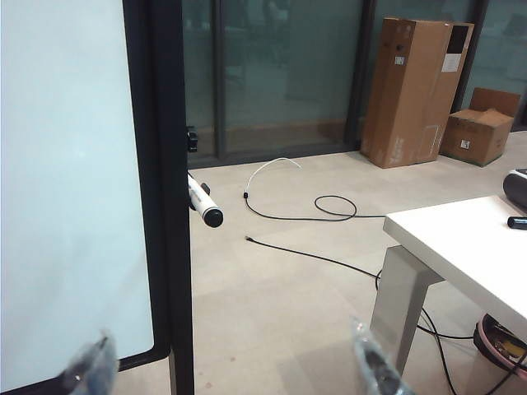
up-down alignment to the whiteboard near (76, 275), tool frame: down by 5.5 in
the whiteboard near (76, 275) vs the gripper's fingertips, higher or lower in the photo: higher
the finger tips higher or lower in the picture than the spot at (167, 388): higher
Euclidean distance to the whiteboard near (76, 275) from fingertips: 10.5 in
